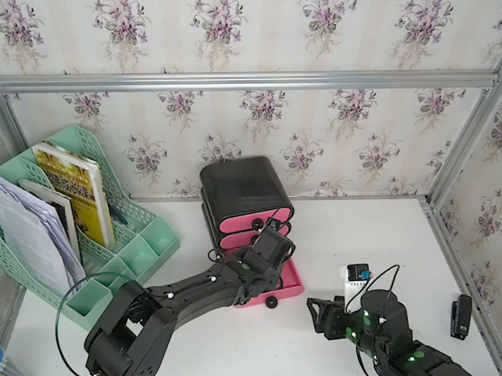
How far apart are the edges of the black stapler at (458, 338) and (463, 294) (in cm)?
10.6
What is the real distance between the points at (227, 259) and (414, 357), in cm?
33.5
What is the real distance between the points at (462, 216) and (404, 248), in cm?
21.9
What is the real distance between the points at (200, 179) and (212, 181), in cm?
4.9
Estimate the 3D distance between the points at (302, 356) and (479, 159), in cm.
70.4
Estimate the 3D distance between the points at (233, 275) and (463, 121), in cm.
79.9
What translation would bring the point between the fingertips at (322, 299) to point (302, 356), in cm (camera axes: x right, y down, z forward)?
-3.0, 13.9, 6.5
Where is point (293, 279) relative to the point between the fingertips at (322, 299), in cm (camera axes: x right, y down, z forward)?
-3.4, -2.3, 17.2
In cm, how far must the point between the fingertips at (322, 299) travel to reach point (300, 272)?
21.0
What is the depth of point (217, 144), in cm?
113.7
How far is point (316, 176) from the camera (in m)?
1.228
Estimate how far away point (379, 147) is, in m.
1.153
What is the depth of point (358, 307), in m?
0.672
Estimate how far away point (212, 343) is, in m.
0.945
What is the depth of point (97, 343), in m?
0.551
